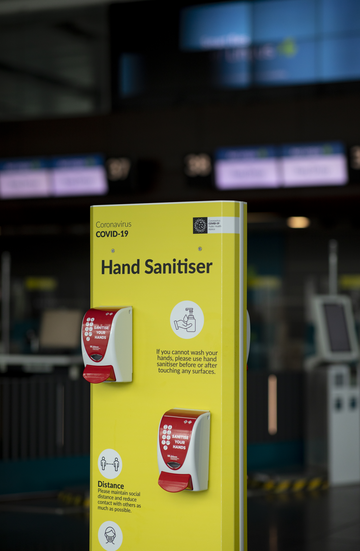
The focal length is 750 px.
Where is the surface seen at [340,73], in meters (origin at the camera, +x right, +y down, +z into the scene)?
(1.58, -1.98, 7.34)

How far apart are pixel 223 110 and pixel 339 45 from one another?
131cm

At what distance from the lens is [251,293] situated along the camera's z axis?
27.0ft

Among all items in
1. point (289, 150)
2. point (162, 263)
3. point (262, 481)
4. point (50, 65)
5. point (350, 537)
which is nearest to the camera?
point (162, 263)

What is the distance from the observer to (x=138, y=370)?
294 centimetres

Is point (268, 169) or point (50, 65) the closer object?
point (268, 169)

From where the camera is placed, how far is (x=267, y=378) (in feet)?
20.1

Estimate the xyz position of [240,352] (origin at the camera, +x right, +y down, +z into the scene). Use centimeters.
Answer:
(23, 29, 285)

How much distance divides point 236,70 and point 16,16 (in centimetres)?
294

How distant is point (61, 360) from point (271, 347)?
2544 mm

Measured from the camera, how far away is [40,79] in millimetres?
8602

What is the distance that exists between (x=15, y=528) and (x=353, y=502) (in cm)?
231

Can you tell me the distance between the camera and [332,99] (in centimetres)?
721

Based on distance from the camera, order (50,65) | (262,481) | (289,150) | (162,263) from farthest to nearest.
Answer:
(50,65)
(289,150)
(262,481)
(162,263)

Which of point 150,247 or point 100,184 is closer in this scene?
point 150,247

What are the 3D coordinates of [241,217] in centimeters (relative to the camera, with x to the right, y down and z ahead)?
(24, -22, 289)

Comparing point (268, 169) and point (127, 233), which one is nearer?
point (127, 233)

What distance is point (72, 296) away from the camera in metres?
8.37

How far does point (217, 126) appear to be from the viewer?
7512 millimetres

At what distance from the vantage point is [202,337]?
2828 mm

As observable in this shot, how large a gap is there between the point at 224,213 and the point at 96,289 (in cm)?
63

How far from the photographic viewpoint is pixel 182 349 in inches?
112

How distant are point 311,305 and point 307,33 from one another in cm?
274
